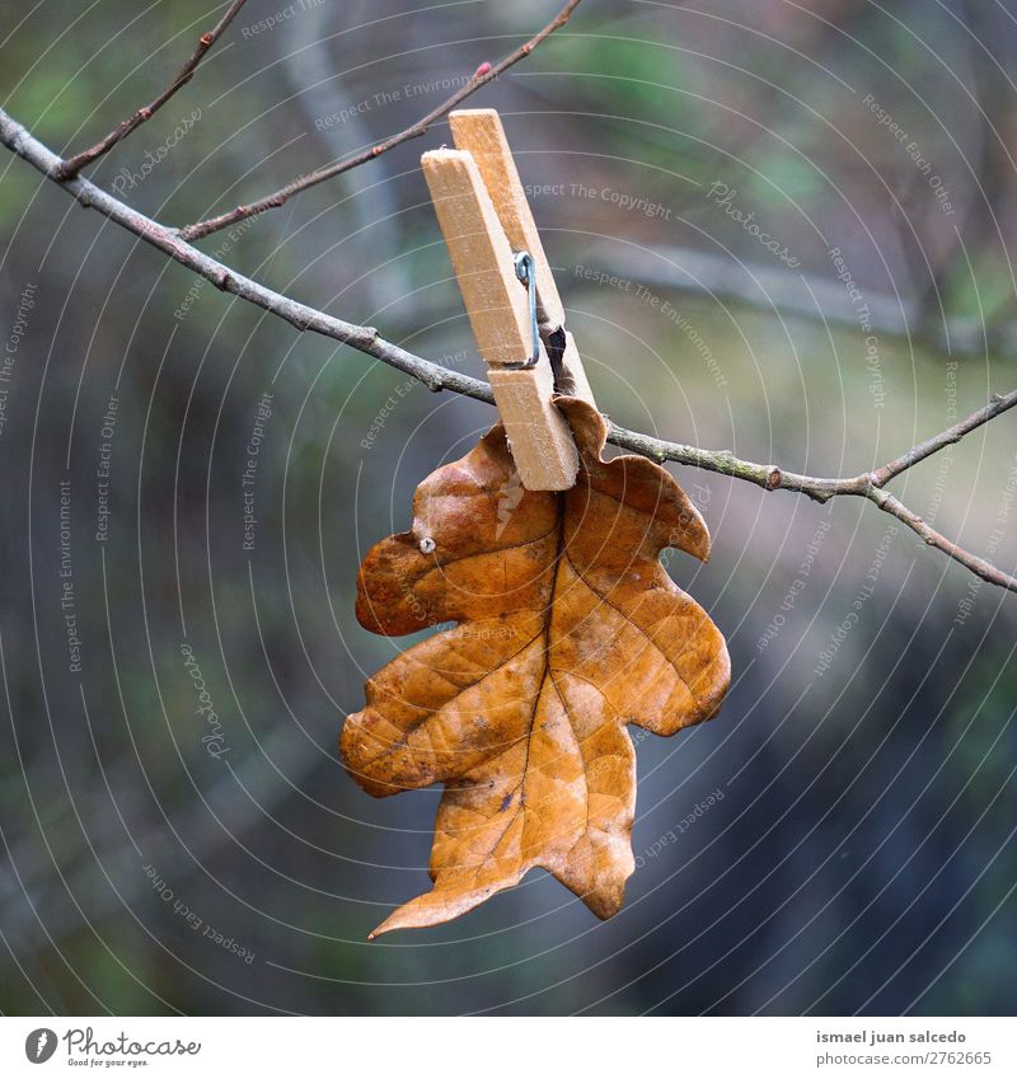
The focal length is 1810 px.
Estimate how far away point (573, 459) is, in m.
0.34
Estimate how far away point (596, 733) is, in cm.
34.9
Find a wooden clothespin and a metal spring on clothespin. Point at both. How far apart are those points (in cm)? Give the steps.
Wooden clothespin: pixel (509, 292), depth ≈ 32.2 cm
Metal spring on clothespin: pixel (530, 285), depth ≈ 33.2 cm
Gap in the image plane ≈ 0.5 cm
Depth gap = 33.2 − 32.2 = 1.0 cm
Straight-line distance = √(gap in the image plane² + depth gap²) = √(0.5² + 1.0²) = 1.1 cm
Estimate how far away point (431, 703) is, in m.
0.36
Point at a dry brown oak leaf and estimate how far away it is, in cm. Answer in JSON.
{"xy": [533, 665], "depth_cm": 35.6}
